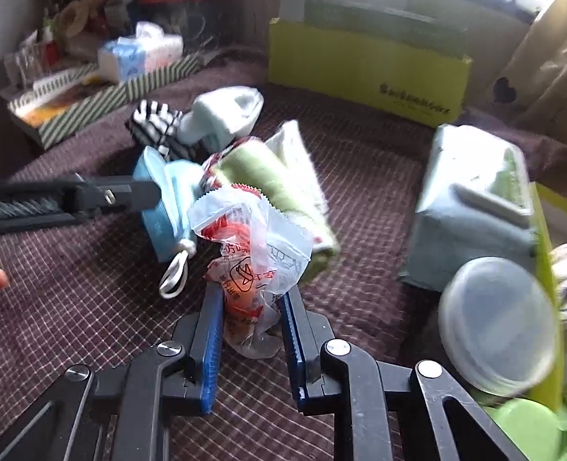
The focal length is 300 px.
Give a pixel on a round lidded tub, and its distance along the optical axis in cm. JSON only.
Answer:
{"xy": [495, 324], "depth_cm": 10.6}

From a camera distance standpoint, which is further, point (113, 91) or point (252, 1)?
point (252, 1)

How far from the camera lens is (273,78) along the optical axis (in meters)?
0.406

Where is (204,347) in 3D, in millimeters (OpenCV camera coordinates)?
(-22, 34, 80)

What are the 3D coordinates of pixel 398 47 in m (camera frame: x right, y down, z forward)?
(0.146, -0.215, 0.296)

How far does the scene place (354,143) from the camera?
301mm

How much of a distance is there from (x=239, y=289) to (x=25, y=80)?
74.1cm

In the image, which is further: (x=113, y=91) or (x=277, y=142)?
(x=113, y=91)

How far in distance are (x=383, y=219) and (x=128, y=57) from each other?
46.2 centimetres

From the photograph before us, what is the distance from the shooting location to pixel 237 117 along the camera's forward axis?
0.839 ft

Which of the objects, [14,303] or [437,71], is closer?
[14,303]

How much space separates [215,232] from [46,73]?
71.5cm

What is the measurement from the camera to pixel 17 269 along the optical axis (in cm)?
17.0

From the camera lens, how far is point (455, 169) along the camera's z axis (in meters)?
0.175

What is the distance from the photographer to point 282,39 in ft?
1.172

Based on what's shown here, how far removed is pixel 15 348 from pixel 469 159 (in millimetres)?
335

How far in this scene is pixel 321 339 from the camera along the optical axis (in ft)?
0.289

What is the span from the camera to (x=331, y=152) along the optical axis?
28.6cm
